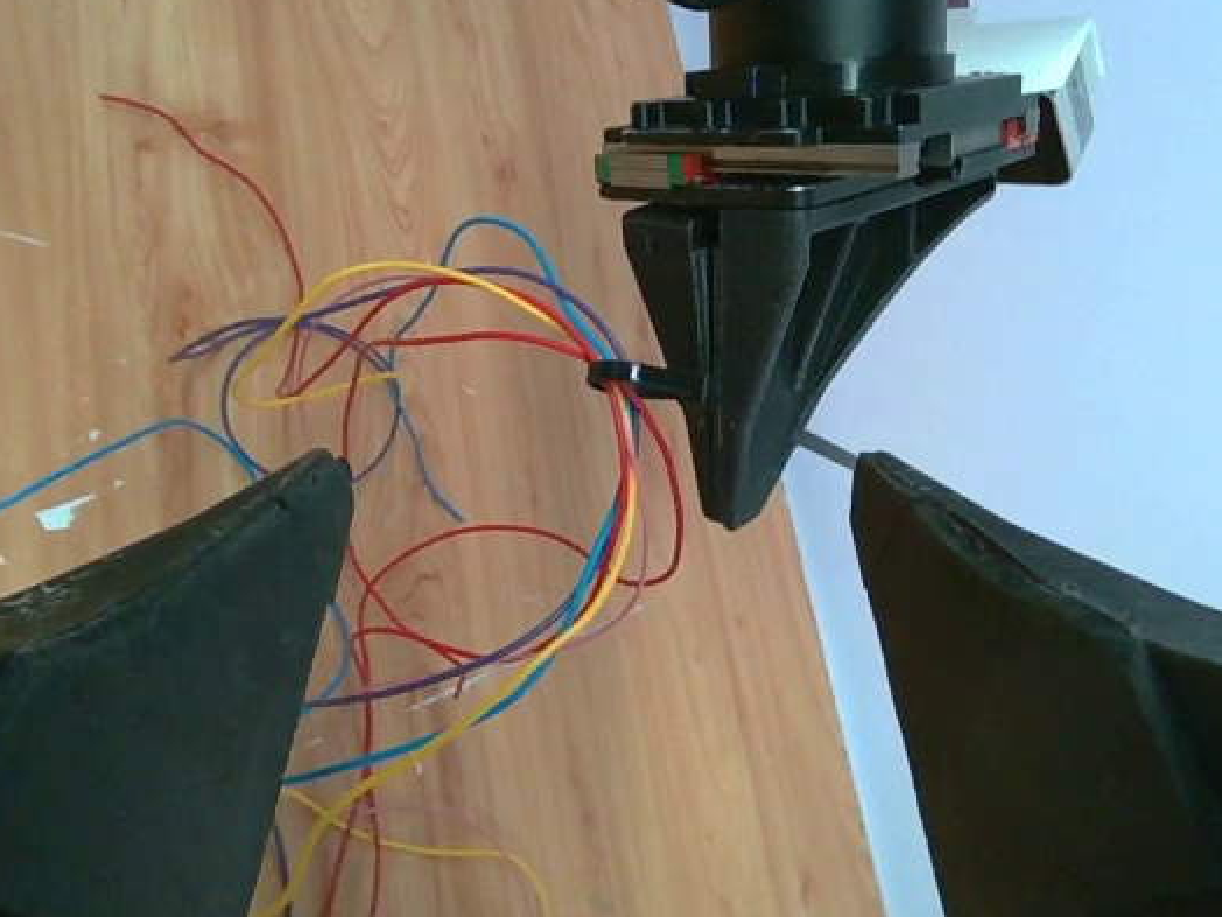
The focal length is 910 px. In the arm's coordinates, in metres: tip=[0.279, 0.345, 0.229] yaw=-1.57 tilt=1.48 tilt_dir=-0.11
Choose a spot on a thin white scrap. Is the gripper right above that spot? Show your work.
Thin white scrap: at (59, 516)
Going straight down, the gripper lands at: (44, 666)
Offset right in the image ≈ -0.010 m
Offset up in the image ≈ 0.044 m
Image right, in the arm's axes = (cos(yaw), sin(yaw)) = (cos(-1.57), sin(-1.57)) = (0.001, -1.000)
Image up, in the arm's axes = (-sin(yaw), cos(yaw)) = (1.000, 0.001)
Move = offset right * image right + offset up * image up = -0.010 * (0.001, -1.000) + 0.044 * (1.000, 0.001) = (0.044, 0.010) m
New position = tip + move = (0.279, 0.345) + (0.044, 0.010) = (0.323, 0.355) m
Distance to move = sqrt(0.044^2 + 0.010^2) = 0.045 m
Lined up (within 0.02 m)? 0.045 >= 0.02, so no
